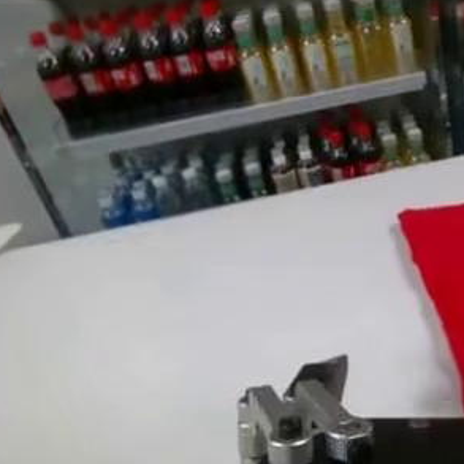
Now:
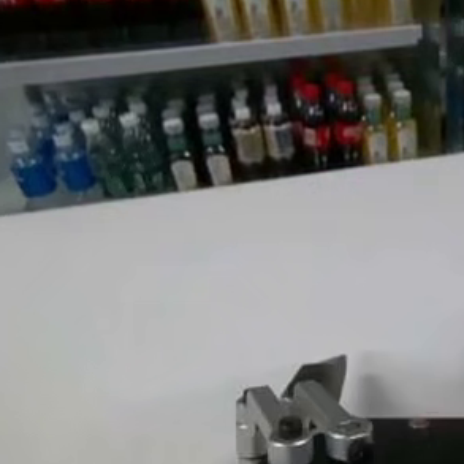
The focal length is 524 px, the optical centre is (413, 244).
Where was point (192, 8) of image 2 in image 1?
[235, 80]
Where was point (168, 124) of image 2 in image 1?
[220, 174]
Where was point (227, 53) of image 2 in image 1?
[264, 111]
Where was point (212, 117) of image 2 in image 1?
[256, 166]
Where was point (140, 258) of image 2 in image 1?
[185, 248]
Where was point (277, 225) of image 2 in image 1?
[273, 223]
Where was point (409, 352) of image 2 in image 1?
[339, 283]
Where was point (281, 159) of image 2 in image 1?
hidden
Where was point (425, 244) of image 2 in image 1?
[366, 225]
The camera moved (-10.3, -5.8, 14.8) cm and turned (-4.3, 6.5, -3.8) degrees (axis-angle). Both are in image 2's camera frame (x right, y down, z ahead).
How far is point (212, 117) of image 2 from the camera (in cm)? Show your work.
Same point in image 1: (256, 166)
Lens distortion: small
Corrected for the turn = (256, 166) rotated by (4.3, -6.5, 3.8) degrees = (193, 108)
Shift in x = 193 - 212 = -19 px
Pixels from centre = 193 - 413 = -220 px
Depth = (focal length * move right - pixels from centre * move ahead) / shift = (524 * (-10.3) - (-220) * 14.8) / (-19) = (-5397.2 - (-3256)) / (-19) = -2141.2 / (-19) = 112.7 cm
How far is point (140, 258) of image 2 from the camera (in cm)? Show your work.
Same point in image 1: (185, 248)
Lens distortion: small
Corrected for the turn = (185, 248) rotated by (4.3, -6.5, 3.8) degrees = (111, 190)
Shift in y = 190 - 258 = -68 px
Pixels from centre = 190 - 244 = -54 px
Depth = (focal length * move down - pixels from centre * move ahead) / shift = (524 * (-5.8) - (-54) * 14.8) / (-68) = (-3039.2 - (-799.2)) / (-68) = -2240 / (-68) = 32.9 cm
